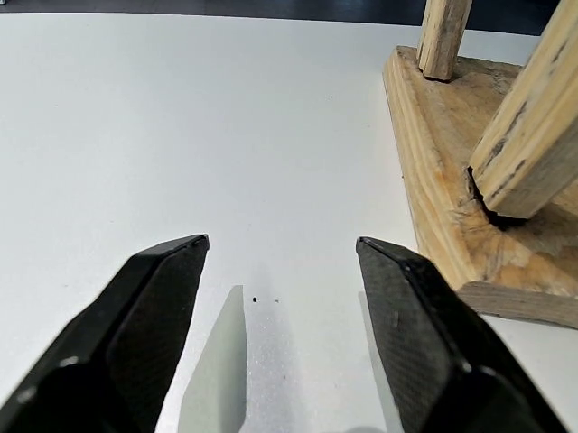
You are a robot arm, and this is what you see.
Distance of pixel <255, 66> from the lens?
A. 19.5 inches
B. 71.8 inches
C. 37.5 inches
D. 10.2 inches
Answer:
D
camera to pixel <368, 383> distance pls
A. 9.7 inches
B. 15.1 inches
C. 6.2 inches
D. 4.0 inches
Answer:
D
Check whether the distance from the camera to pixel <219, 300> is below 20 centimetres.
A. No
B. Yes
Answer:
B
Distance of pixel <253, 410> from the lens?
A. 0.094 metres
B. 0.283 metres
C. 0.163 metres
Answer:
A
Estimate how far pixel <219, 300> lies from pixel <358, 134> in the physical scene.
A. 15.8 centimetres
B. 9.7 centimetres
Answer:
A
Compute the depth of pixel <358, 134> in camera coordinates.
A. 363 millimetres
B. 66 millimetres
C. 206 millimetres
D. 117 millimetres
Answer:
C
